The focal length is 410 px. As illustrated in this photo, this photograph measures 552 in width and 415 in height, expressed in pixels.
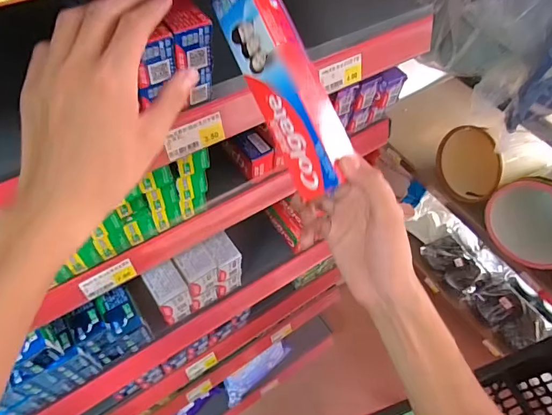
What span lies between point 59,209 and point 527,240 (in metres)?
1.270

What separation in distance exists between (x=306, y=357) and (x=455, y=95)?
950 millimetres

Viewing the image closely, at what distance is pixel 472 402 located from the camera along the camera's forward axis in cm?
32.9

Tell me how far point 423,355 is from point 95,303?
409 mm

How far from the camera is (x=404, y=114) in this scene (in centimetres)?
147.1

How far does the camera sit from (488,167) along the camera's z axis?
113.9 cm

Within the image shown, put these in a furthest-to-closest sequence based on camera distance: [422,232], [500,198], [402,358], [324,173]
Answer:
[422,232]
[500,198]
[402,358]
[324,173]

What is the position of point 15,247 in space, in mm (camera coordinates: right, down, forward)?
(-148, 23, 233)

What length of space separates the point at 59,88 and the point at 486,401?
382 millimetres

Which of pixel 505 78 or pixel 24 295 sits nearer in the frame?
pixel 24 295

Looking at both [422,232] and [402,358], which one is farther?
[422,232]

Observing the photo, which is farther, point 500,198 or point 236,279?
point 500,198

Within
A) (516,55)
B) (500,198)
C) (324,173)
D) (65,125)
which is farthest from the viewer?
(500,198)

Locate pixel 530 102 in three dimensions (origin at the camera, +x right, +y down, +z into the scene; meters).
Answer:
(0.539, -0.222, 0.868)

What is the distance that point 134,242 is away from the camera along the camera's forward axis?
48.6 cm

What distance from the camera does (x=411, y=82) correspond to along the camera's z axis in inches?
55.23

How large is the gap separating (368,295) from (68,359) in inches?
15.23

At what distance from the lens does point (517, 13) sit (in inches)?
30.89

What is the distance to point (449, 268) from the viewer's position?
145.1cm

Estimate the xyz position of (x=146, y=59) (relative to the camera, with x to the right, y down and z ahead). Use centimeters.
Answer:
(-9.9, -11.3, 31.5)

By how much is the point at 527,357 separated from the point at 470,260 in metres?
0.567

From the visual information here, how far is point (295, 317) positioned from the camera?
1.040 metres

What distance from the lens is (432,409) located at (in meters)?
0.331
